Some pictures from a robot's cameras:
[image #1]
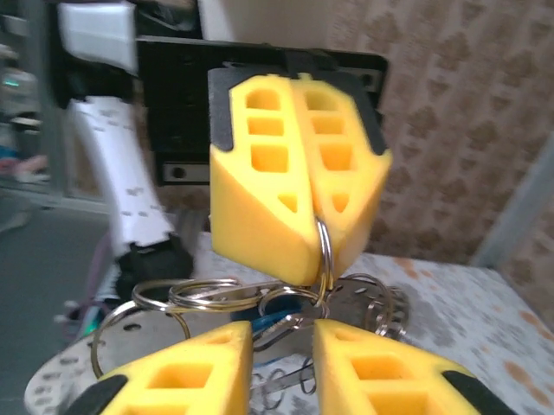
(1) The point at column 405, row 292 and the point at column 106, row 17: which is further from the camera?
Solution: the point at column 405, row 292
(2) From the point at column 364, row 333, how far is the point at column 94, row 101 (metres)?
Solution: approximately 0.441 meters
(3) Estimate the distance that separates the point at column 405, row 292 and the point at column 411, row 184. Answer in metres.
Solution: approximately 0.246 meters
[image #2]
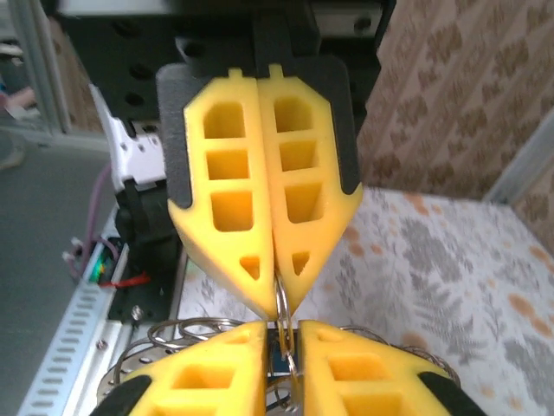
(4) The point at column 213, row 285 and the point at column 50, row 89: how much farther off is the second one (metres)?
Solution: approximately 0.128 meters
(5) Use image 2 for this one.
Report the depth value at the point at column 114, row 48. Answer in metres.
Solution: approximately 0.097 meters
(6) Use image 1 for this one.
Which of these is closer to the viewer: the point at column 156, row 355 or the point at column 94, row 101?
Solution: the point at column 156, row 355
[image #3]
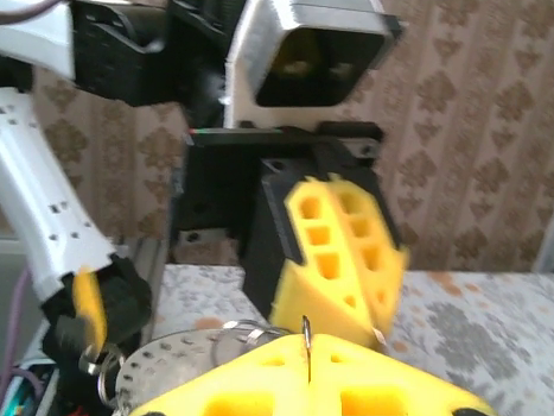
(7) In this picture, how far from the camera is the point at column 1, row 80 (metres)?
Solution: approximately 0.419 meters
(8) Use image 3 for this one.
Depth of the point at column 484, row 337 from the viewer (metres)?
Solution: approximately 0.644 meters
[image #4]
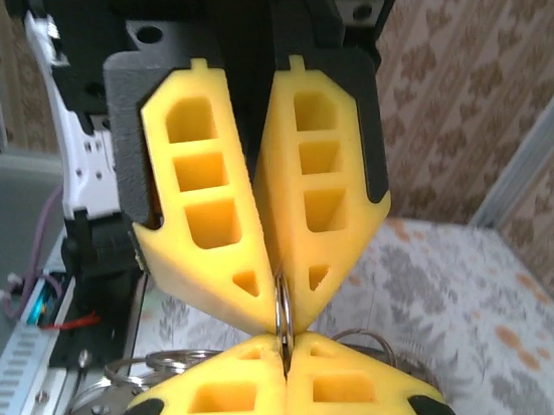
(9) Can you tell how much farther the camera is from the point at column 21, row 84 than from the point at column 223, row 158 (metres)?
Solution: approximately 0.536 meters
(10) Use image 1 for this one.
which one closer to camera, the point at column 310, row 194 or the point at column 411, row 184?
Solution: the point at column 310, row 194
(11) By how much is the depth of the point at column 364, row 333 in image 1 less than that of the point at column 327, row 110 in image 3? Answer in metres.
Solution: 0.129 meters
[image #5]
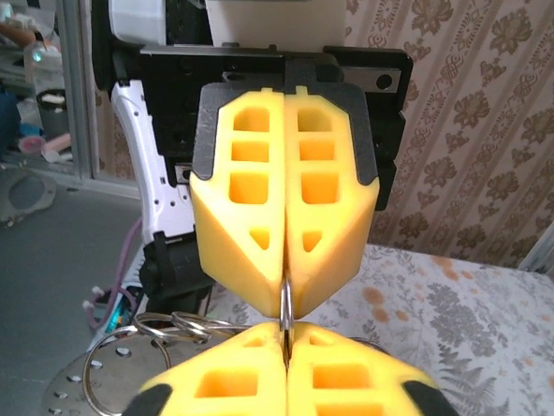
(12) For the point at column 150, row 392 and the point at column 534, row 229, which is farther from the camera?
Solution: the point at column 534, row 229
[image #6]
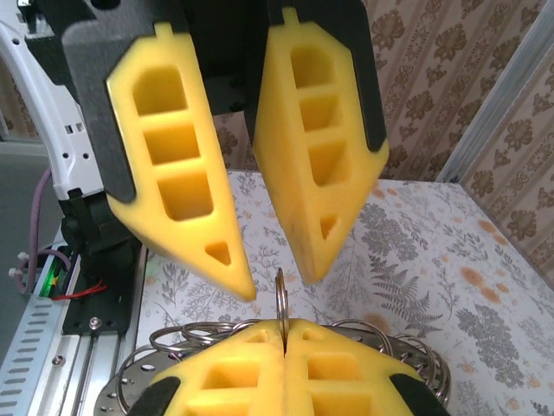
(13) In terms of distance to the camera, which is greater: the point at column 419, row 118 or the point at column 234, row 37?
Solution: the point at column 419, row 118
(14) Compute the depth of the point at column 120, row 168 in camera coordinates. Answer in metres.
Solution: approximately 0.073 meters
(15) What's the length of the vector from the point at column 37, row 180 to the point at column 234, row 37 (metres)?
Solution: approximately 0.607 meters
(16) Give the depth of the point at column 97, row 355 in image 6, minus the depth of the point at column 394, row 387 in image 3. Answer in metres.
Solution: 0.309 meters
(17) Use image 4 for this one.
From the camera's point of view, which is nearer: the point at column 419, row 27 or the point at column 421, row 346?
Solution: the point at column 421, row 346
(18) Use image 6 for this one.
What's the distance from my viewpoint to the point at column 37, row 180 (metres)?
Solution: approximately 0.564 meters
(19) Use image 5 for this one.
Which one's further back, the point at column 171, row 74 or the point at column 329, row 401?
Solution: the point at column 171, row 74
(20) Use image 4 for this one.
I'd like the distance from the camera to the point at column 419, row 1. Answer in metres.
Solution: approximately 0.620 meters
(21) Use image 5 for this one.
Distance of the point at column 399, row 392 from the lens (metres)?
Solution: approximately 0.061 meters
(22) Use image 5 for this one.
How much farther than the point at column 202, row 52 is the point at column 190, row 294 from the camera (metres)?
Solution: approximately 0.311 meters
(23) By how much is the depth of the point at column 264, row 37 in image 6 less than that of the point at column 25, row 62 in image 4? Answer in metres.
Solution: 0.517 meters
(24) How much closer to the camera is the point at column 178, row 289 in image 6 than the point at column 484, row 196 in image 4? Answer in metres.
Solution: 0.428 meters
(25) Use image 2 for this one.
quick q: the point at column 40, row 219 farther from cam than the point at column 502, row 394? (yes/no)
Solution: yes
